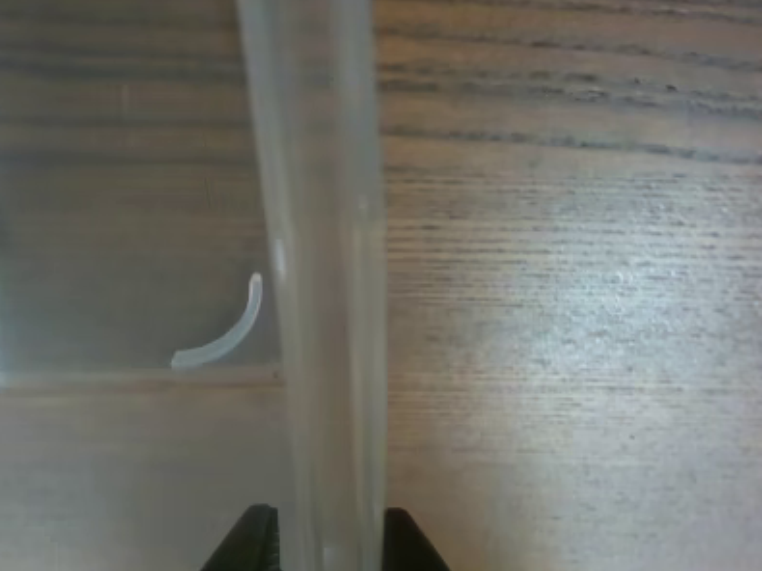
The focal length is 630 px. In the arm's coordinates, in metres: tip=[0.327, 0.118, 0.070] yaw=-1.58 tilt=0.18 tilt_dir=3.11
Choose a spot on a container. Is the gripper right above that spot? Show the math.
Container: at (49, 213)
Going straight down, the gripper lands at: (323, 260)
Error right in the picture ≈ -0.068 m
Error up in the picture ≈ 0.013 m
Picture right, in the arm's axes = (cos(yaw), sin(yaw)) = (cos(-1.58), sin(-1.58)) = (-0.009, -1.000)
Picture up, in the arm's axes = (-sin(yaw), cos(yaw)) = (1.000, -0.009)
Move = error right × picture right + error up × picture up = -0.068 × (-0.009, -1.000) + 0.013 × (1.000, -0.009) = (0.014, 0.068) m
New position = tip + move = (0.327, 0.118) + (0.014, 0.068) = (0.341, 0.186) m
Length of the move = √(0.014² + 0.068²) = 0.069 m
Lined up (within 0.02 m)? 0.069 ≥ 0.02, so no
